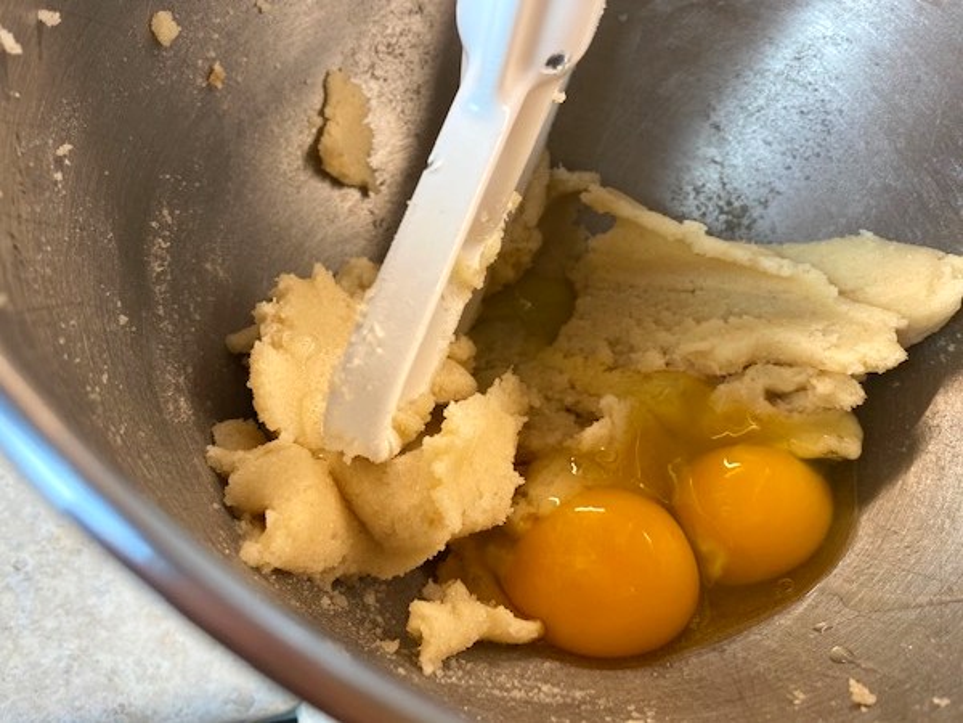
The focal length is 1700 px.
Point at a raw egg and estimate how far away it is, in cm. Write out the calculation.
Location: (605, 574)
Endpoints: (507, 564), (698, 584)
Size in pixels = sqrt((698 - 507)**2 + (584 - 564)**2) = 192 px
Real size ~ 4.1 cm
Distance from the camera = focal length * real size / size in pixels = 1700 * 4.1 / 192 = 36.3 cm
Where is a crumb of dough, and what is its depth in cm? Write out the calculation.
Location: (461, 624)
Endpoints: (408, 624), (543, 625)
Size in pixels = sqrt((543 - 408)**2 + (625 - 624)**2) = 135 px
Real size ~ 2.7 cm
Distance from the camera = focal length * real size / size in pixels = 1700 * 2.7 / 135 = 34.0 cm
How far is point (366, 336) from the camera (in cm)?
33.0
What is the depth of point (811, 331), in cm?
37.7
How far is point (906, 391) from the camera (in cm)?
39.3
